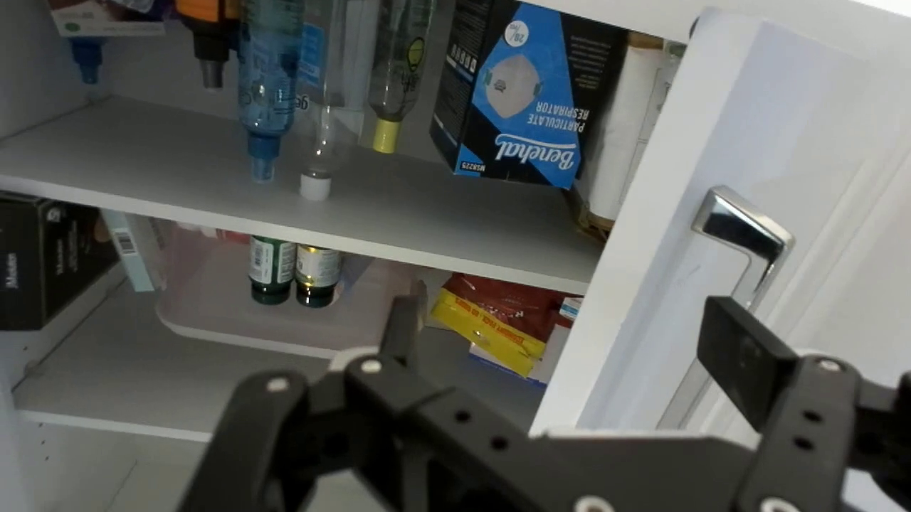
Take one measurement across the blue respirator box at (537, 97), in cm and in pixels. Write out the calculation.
Physical size ≈ 16.5 cm
Opposite edges: (441, 77), (603, 111)
Size in the image = √((603 - 441)² + (111 - 77)²) = 166 px
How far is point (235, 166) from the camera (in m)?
0.560
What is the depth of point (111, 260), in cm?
61.2
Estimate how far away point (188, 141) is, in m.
0.586
